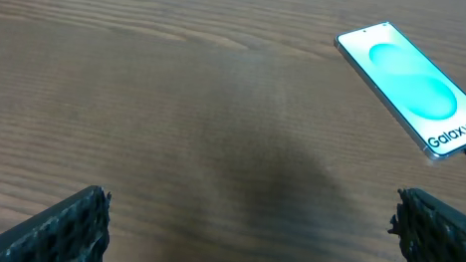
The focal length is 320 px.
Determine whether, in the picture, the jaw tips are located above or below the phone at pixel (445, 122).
below

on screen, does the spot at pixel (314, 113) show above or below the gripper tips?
above

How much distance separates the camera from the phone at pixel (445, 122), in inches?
10.2

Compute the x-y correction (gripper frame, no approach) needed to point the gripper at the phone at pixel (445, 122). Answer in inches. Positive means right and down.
(6.1, 2.5)

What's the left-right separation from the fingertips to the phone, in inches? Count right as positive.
6.1

